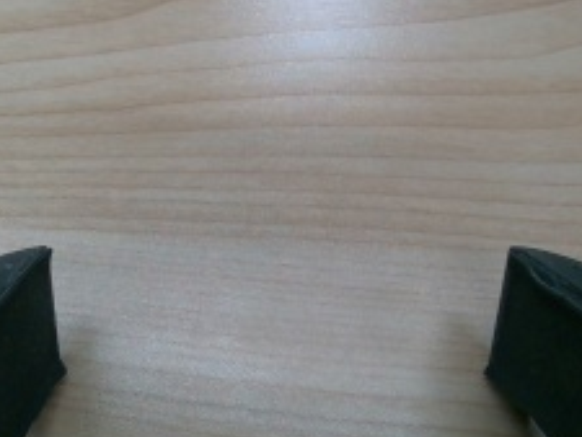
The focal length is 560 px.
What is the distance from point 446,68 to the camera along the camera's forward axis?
0.146m

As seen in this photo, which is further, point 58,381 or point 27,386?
point 58,381

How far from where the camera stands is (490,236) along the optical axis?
4.80 inches

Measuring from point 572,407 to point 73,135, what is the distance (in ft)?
0.355

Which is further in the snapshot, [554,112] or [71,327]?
[554,112]

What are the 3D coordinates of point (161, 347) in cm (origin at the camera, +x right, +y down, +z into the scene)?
(-2.4, 2.4, 10.2)

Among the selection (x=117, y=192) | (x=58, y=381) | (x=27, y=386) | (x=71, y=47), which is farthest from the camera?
(x=71, y=47)

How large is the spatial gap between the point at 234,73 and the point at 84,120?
38 mm

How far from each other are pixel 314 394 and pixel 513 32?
10.9 cm

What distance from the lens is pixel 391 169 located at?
12.8cm

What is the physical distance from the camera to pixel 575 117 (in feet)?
0.462

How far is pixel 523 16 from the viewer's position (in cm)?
15.7

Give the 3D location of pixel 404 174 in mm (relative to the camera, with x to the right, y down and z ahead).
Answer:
(25, -10, 128)

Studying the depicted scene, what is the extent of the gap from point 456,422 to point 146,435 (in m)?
0.055

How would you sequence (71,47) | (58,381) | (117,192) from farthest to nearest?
(71,47), (117,192), (58,381)

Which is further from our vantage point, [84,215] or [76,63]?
[76,63]

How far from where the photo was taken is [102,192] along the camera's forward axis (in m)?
0.118

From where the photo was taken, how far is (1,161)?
0.391ft

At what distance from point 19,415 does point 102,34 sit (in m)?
0.103

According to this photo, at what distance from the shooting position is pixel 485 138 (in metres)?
0.135

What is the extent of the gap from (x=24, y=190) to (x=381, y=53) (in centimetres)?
9.2

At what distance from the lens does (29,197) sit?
0.116 meters

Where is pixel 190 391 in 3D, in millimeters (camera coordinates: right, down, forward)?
(-18, 31, 99)
